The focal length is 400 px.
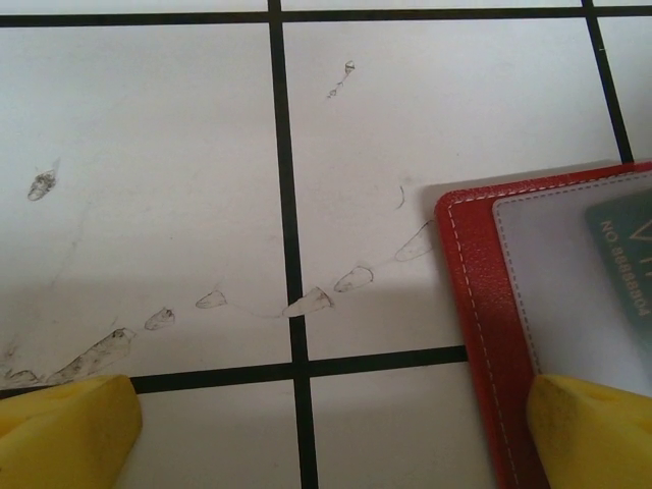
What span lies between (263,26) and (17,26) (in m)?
0.07

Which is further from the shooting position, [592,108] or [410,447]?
[592,108]

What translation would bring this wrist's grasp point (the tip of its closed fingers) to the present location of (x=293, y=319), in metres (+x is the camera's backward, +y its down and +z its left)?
(-0.007, -0.016, 0.009)

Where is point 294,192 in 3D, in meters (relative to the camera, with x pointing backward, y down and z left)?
(-0.107, -0.015, 0.008)

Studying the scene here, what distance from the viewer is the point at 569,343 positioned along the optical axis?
9.8 cm

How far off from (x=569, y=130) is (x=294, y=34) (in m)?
0.09

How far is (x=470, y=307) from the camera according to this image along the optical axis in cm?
9.8

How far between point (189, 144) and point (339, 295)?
0.06 meters

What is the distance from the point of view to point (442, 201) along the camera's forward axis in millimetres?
103

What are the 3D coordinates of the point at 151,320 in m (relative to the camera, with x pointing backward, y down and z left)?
(-0.098, 0.018, 0.042)

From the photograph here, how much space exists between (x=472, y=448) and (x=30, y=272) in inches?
4.59

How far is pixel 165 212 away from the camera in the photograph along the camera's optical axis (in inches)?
4.08

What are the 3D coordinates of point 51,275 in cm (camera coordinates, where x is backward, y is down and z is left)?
(-9.8, 0.7, 6.7)

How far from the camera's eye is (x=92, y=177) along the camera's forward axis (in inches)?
4.09

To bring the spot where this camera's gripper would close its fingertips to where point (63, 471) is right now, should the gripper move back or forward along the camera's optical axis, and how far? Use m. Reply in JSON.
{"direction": "back", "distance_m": 0.022}

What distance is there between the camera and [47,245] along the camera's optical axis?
100 mm

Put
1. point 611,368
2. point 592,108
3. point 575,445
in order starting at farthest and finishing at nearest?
point 592,108 > point 611,368 > point 575,445

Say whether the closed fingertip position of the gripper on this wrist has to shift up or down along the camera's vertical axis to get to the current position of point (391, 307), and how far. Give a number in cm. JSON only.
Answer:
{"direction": "up", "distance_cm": 1.9}

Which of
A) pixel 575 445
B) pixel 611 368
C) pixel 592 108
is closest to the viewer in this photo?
pixel 575 445

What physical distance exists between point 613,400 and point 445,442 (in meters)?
0.04

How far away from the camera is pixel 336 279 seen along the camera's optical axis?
10.3 cm

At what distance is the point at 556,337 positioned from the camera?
0.10 m

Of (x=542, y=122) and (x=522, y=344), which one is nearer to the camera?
(x=522, y=344)

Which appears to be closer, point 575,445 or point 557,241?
point 575,445

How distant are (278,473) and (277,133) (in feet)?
0.28

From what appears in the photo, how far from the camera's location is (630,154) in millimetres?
118

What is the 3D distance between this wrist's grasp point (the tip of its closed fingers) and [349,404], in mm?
7
